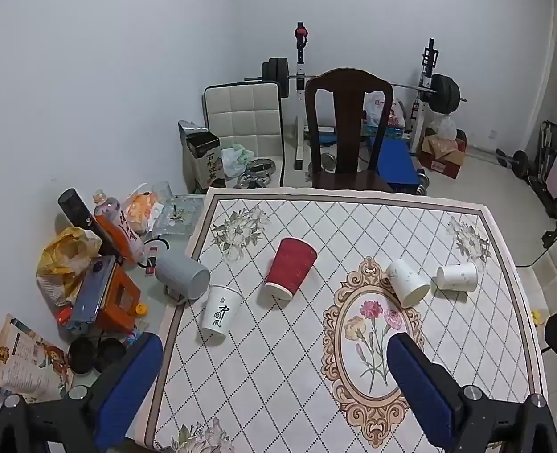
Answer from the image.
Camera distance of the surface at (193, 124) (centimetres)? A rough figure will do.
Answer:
about 119 cm
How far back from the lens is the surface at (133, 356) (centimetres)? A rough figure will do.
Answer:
about 9 cm
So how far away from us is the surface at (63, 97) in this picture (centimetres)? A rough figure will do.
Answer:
about 46 cm
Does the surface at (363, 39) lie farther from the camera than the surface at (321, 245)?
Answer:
yes
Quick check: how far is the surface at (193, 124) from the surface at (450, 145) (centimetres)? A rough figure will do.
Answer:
about 195 cm
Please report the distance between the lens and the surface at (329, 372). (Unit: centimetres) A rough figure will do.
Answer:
about 45 cm
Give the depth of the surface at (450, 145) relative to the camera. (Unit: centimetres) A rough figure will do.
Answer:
about 188 cm
